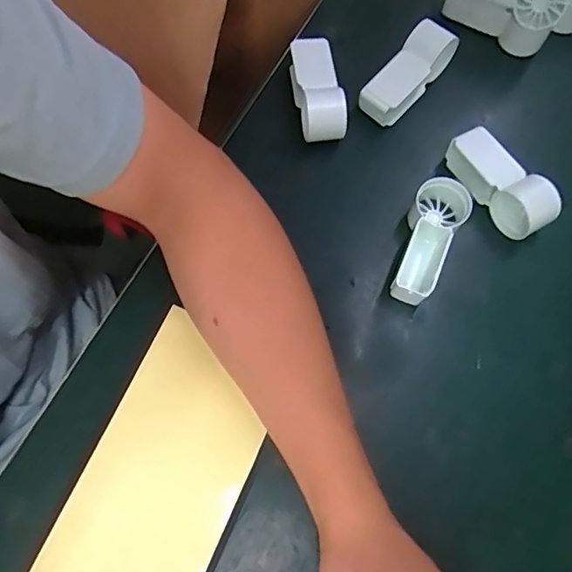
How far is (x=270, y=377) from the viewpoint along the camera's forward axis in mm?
308

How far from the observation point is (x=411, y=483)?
35.6 cm

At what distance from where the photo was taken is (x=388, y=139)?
16.73 inches

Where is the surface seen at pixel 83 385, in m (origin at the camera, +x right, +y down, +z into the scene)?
(-0.146, 0.072, 0.363)

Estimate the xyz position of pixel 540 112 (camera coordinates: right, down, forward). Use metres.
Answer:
(0.240, -0.163, 0.477)

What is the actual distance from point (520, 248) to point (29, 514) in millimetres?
402

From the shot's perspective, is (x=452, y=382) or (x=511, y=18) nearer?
(x=452, y=382)

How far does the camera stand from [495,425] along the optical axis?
35.8 cm

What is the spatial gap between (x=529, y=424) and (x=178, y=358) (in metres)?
0.26

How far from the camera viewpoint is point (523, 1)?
404 mm

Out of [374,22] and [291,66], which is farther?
[374,22]

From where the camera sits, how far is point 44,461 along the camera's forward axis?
0.34m

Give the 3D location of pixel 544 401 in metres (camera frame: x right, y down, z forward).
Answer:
(0.185, 0.083, 0.361)

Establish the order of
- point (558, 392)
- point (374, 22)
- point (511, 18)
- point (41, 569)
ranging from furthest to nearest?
1. point (374, 22)
2. point (511, 18)
3. point (558, 392)
4. point (41, 569)

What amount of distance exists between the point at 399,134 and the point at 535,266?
0.502 ft

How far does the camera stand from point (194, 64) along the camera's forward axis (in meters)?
0.35

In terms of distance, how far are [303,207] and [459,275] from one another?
132 mm

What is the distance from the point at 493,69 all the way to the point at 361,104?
142 millimetres

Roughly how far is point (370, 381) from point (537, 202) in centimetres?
17.8

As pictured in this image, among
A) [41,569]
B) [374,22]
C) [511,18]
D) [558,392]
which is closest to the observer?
[41,569]

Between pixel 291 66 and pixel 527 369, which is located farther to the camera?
pixel 291 66

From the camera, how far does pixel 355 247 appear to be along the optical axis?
15.68 inches

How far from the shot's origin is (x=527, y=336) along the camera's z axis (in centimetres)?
37.1
